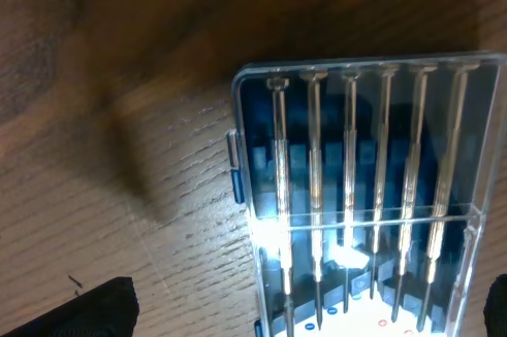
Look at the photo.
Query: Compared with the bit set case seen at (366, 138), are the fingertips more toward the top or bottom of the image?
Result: bottom
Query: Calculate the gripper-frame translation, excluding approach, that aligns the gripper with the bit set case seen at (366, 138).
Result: right: 22 mm, then up: 42 mm
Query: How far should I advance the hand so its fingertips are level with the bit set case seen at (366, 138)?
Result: about 26 mm
